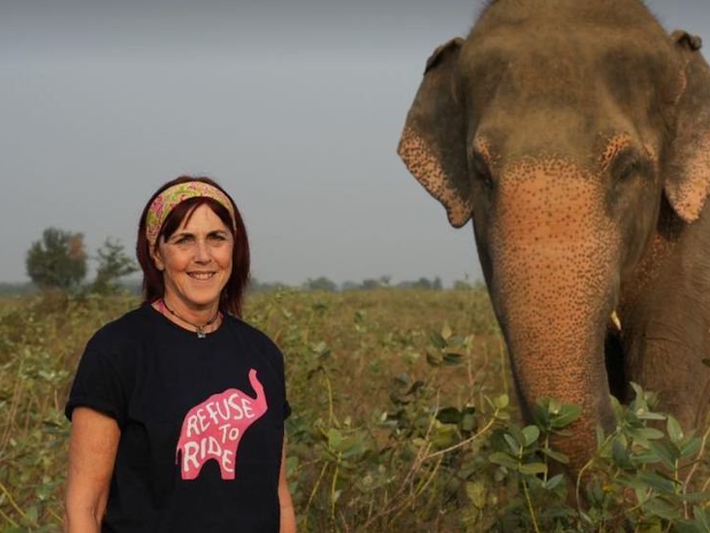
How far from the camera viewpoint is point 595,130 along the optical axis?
3180 mm

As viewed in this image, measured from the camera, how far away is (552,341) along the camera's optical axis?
294 centimetres

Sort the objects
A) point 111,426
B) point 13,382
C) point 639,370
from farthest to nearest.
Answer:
point 13,382 > point 639,370 > point 111,426

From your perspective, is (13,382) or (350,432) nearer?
(350,432)

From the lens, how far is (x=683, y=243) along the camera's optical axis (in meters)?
4.01

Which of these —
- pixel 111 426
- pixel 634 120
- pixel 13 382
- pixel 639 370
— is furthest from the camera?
pixel 13 382

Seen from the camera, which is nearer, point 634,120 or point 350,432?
point 350,432

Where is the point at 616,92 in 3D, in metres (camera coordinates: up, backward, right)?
(0.66, -3.42, 0.99)

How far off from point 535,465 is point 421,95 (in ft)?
8.10

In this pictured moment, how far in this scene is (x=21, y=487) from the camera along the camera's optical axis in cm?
303

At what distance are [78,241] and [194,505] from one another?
54921mm

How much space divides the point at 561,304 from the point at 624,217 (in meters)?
0.55

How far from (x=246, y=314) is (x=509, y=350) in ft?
9.27

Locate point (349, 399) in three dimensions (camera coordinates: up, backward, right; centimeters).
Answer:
(-69, -478, -3)

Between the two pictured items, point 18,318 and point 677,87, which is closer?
point 677,87

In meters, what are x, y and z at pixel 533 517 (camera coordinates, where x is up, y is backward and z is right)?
(-0.63, -2.29, 0.45)

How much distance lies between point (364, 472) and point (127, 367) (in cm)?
140

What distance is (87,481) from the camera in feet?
6.14

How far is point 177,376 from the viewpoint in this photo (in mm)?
1946

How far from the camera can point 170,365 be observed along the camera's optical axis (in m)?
1.95

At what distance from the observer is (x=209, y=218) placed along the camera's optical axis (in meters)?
2.03

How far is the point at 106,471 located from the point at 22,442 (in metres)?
1.72

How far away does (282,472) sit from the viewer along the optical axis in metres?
2.23
